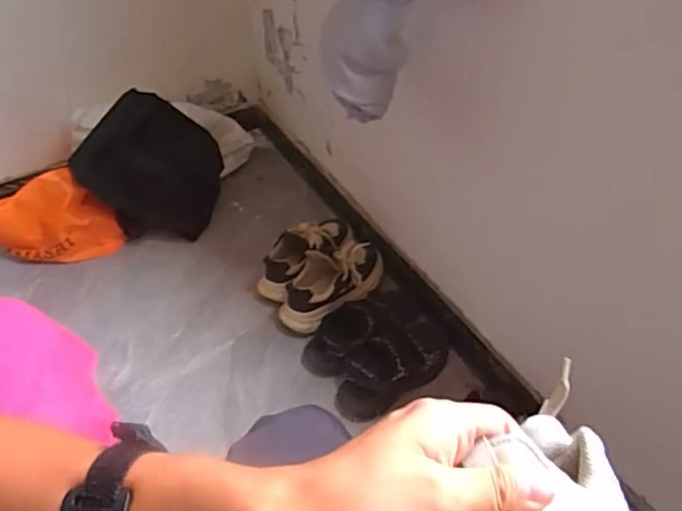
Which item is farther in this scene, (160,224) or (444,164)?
(160,224)

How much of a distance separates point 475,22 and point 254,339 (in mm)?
837

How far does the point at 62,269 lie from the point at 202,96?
2.493 feet

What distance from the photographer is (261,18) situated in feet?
5.822

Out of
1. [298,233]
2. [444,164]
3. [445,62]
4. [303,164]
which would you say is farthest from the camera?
[303,164]

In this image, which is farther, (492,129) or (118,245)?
(118,245)

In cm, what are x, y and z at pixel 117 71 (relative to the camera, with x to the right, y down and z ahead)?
(-78.7, -64.9, 200.7)

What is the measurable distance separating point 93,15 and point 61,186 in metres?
0.622

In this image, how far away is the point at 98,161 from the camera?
1602mm

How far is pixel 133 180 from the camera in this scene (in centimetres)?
163.3

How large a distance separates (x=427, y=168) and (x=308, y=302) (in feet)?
1.346

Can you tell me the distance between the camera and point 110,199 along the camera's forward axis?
1.641 meters

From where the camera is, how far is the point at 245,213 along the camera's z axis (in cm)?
177.4

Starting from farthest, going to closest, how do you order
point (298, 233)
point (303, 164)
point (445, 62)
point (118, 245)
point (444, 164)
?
1. point (303, 164)
2. point (118, 245)
3. point (298, 233)
4. point (444, 164)
5. point (445, 62)

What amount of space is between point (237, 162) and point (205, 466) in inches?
67.79

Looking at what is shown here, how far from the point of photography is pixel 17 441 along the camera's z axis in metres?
0.287

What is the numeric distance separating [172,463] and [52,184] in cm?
149.2

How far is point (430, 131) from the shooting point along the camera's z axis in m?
1.303

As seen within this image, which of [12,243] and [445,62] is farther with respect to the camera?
[12,243]

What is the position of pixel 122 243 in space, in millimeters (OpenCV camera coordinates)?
(-635, -35, 1658)

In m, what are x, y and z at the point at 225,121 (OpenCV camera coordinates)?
(-0.364, -0.422, 1.819)

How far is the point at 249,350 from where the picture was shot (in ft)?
4.572

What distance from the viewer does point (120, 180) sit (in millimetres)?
1629
